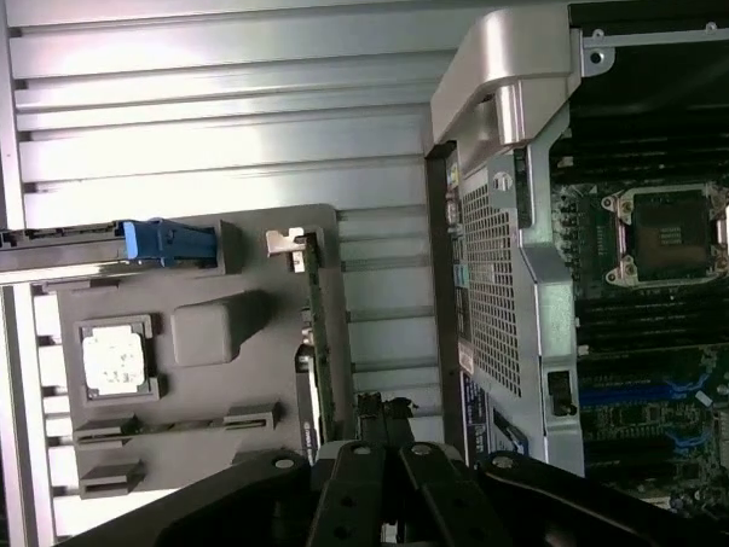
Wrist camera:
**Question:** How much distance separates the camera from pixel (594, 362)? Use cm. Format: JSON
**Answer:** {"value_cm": 36.0}

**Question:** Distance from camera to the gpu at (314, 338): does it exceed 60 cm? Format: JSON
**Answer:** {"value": false}

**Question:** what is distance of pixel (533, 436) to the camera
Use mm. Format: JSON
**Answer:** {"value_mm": 221}

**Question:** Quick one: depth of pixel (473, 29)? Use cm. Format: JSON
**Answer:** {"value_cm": 21.8}

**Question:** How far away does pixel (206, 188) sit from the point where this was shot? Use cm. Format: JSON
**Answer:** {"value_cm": 36.8}

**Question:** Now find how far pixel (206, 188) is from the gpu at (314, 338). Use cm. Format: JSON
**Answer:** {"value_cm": 16.2}

